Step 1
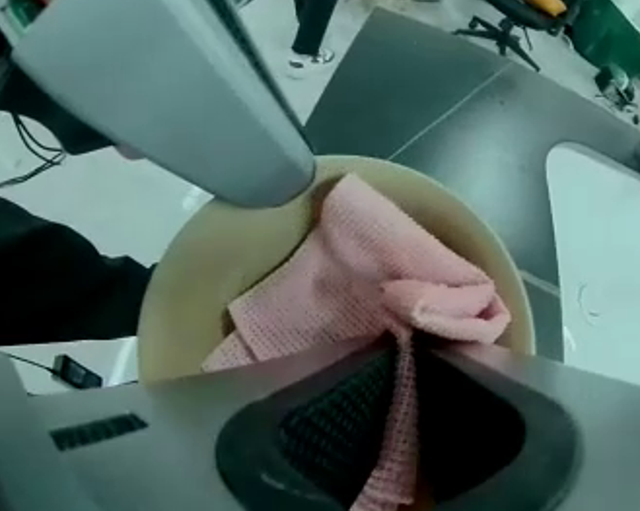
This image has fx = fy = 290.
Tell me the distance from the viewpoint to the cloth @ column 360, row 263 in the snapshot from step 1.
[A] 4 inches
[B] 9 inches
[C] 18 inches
A
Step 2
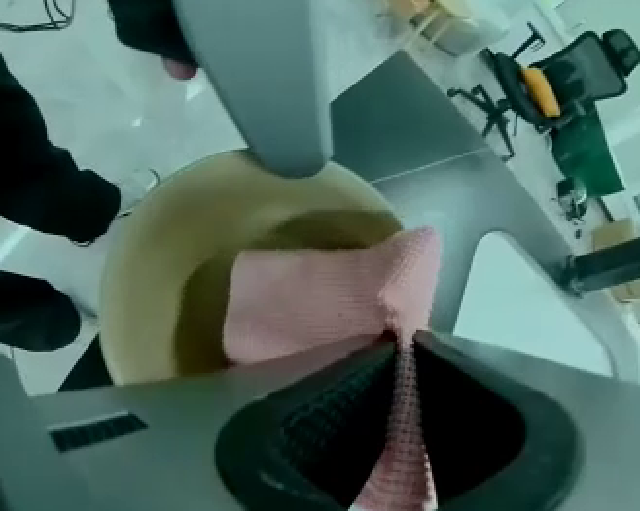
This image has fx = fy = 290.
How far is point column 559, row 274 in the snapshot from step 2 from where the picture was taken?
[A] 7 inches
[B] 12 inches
B
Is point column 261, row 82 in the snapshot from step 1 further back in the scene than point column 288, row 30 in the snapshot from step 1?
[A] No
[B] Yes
A
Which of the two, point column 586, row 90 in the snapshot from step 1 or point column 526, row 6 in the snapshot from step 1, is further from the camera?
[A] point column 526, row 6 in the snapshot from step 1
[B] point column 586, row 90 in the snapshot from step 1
B
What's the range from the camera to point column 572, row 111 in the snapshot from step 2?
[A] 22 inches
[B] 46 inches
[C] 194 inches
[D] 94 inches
B
